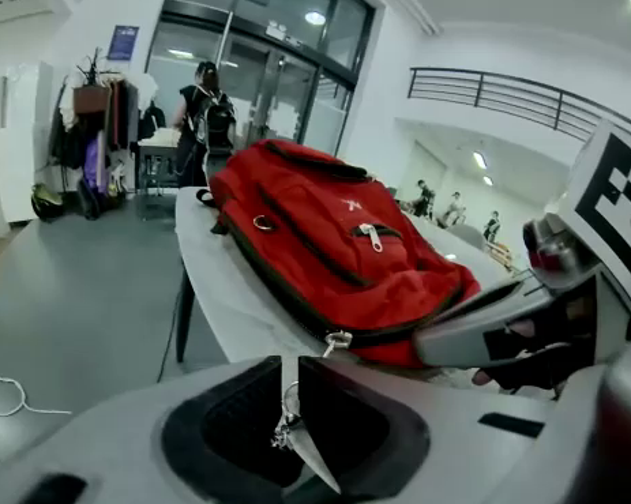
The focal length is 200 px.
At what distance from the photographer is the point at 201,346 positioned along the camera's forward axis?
33.20 inches

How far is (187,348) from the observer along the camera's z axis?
80.6 cm

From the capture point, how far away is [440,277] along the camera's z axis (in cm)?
29.1

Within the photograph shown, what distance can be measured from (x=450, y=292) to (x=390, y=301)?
14.4 cm

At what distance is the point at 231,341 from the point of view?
0.14 metres

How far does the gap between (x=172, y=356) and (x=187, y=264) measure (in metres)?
0.88

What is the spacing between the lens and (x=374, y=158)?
444.1cm

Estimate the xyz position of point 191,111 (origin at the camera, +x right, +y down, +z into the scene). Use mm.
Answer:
(-891, -1066, 1202)

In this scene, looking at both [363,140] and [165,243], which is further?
[363,140]

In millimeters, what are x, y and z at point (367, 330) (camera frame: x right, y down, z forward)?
(40, 59, 150)

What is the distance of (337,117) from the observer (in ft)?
12.24

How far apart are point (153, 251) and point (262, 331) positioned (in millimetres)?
1711

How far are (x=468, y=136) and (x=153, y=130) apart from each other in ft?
17.60

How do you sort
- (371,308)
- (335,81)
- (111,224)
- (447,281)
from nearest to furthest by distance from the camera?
(371,308) < (447,281) < (111,224) < (335,81)

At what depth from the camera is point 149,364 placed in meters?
0.67

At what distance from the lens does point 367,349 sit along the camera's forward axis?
14.9cm

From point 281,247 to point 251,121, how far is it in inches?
133.76

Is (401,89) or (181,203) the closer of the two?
(181,203)

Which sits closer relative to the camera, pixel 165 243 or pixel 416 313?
pixel 416 313

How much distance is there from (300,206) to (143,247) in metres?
1.75

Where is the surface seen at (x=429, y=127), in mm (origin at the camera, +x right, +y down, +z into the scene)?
(2614, -2794, 4013)

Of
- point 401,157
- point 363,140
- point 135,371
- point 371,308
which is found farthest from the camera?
point 401,157

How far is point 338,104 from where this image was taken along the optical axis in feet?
11.86
